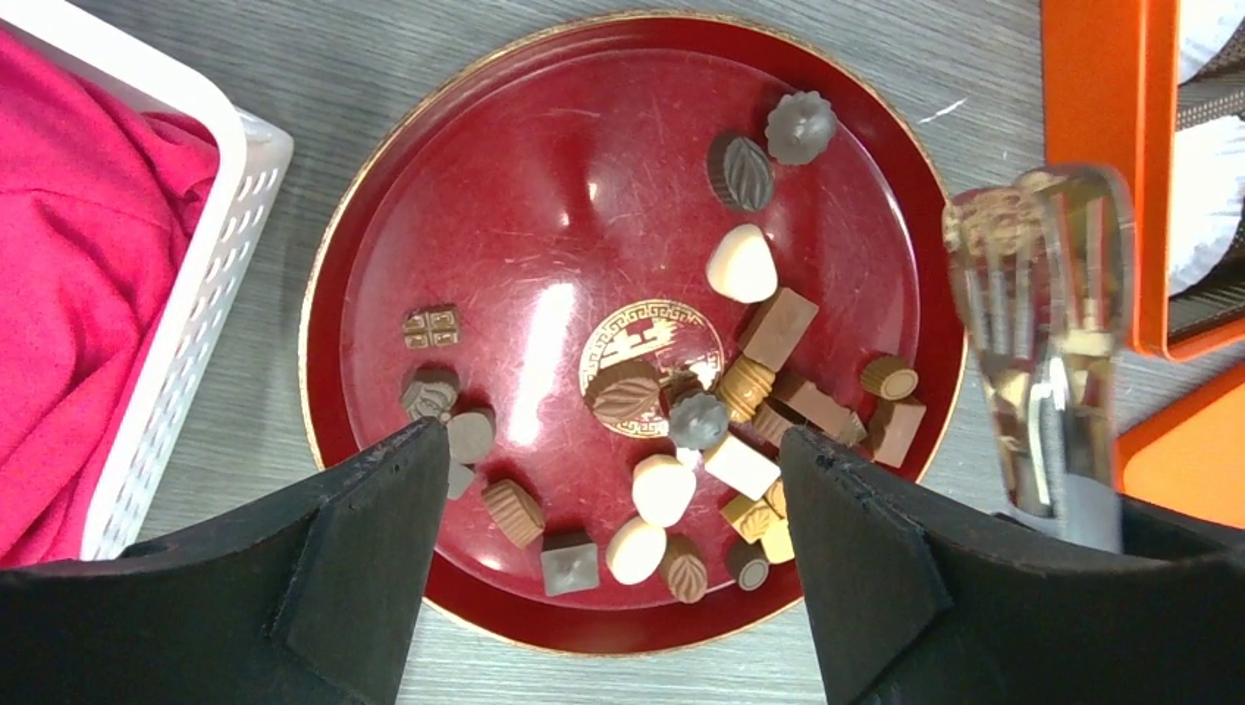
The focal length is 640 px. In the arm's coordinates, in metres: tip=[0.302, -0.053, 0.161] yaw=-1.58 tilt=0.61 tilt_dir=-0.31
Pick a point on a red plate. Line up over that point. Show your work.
Red plate: at (529, 212)
Spot straight below the gripper: (552, 305)
Error right in the picture ≈ -0.009 m
Error up in the picture ≈ 0.041 m
Picture right, in the arm's axes = (cos(yaw), sin(yaw)) = (cos(-1.58), sin(-1.58)) = (-0.009, -1.000)
Picture up, in the arm's axes = (-sin(yaw), cos(yaw)) = (1.000, -0.009)
Move = error right × picture right + error up × picture up = -0.009 × (-0.009, -1.000) + 0.041 × (1.000, -0.009) = (0.041, 0.009) m
New position = tip + move = (0.302, -0.053) + (0.041, 0.009) = (0.343, -0.044) m
Length of the move = √(0.041² + 0.009²) = 0.042 m
Lined up before the move (within 0.02 m)? 0.042 ≥ 0.02, so no
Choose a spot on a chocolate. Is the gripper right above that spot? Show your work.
Chocolate: at (780, 322)
Spot straight below the gripper: (552, 305)
Error right in the picture ≈ 0.102 m
Error up in the picture ≈ -0.009 m
Picture right, in the arm's axes = (cos(yaw), sin(yaw)) = (cos(-1.58), sin(-1.58)) = (-0.009, -1.000)
Picture up, in the arm's axes = (-sin(yaw), cos(yaw)) = (1.000, -0.009)
Move = error right × picture right + error up × picture up = 0.102 × (-0.009, -1.000) + (-0.009) × (1.000, -0.009) = (-0.010, -0.102) m
New position = tip + move = (0.302, -0.053) + (-0.010, -0.102) = (0.292, -0.155) m
Length of the move = √((-0.010)² + (-0.102)²) = 0.102 m
Lined up (within 0.02 m)? 0.102 ≥ 0.02, so no
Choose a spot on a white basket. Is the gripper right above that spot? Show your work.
White basket: at (153, 81)
Spot straight below the gripper: (552, 305)
Error right in the picture ≈ -0.110 m
Error up in the picture ≈ 0.081 m
Picture right, in the arm's axes = (cos(yaw), sin(yaw)) = (cos(-1.58), sin(-1.58)) = (-0.009, -1.000)
Picture up, in the arm's axes = (-sin(yaw), cos(yaw)) = (1.000, -0.009)
Move = error right × picture right + error up × picture up = -0.110 × (-0.009, -1.000) + 0.081 × (1.000, -0.009) = (0.082, 0.109) m
New position = tip + move = (0.302, -0.053) + (0.082, 0.109) = (0.384, 0.056) m
Length of the move = √(0.082² + 0.109²) = 0.136 m
Lined up (within 0.02 m)? 0.136 ≥ 0.02, so no
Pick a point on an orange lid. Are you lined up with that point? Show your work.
Orange lid: at (1182, 454)
Spot straight below the gripper: (552, 305)
Error right in the picture ≈ 0.384 m
Error up in the picture ≈ -0.110 m
Picture right, in the arm's axes = (cos(yaw), sin(yaw)) = (cos(-1.58), sin(-1.58)) = (-0.009, -1.000)
Picture up, in the arm's axes = (-sin(yaw), cos(yaw)) = (1.000, -0.009)
Move = error right × picture right + error up × picture up = 0.384 × (-0.009, -1.000) + (-0.110) × (1.000, -0.009) = (-0.113, -0.383) m
New position = tip + move = (0.302, -0.053) + (-0.113, -0.383) = (0.189, -0.436) m
Length of the move = √((-0.113)² + (-0.383)²) = 0.399 m
Lined up (within 0.02 m)? 0.399 ≥ 0.02, so no
